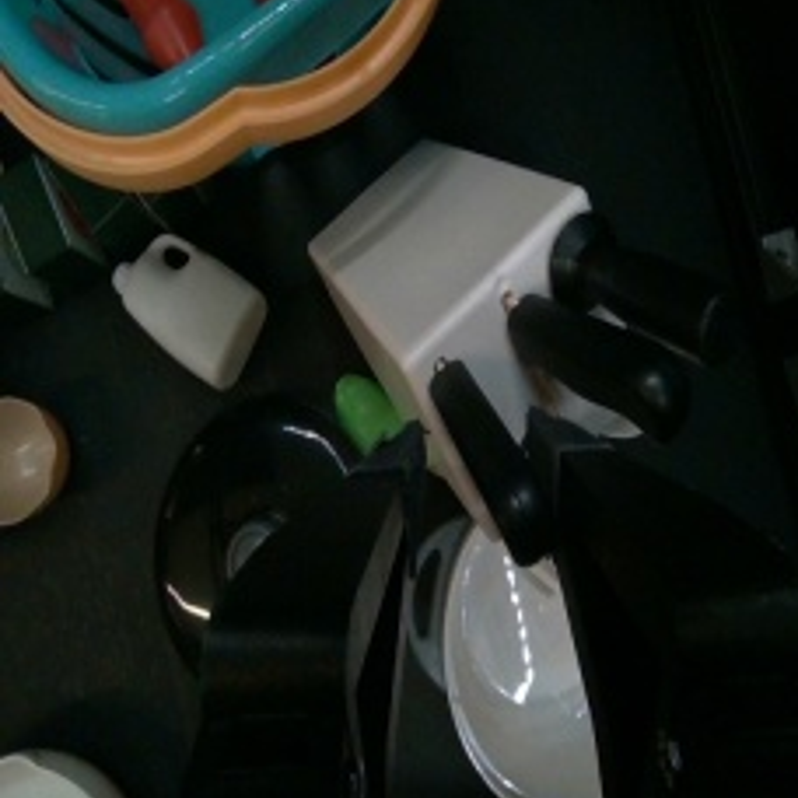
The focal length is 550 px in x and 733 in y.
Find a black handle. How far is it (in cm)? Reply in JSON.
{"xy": [631, 376], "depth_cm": 12.9}
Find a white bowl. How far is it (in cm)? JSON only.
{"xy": [519, 701], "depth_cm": 27.8}
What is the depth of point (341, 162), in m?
0.303
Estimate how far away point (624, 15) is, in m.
0.331
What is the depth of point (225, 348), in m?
0.259
